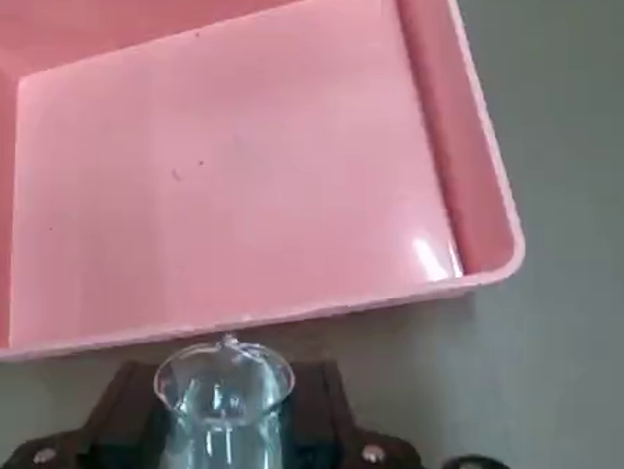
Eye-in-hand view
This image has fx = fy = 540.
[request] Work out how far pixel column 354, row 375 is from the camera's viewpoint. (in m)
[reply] 0.312
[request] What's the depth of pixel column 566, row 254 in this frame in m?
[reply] 0.310
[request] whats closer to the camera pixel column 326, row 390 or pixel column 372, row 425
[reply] pixel column 326, row 390
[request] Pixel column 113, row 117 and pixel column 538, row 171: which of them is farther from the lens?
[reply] pixel column 113, row 117
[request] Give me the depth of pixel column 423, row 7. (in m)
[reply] 0.307
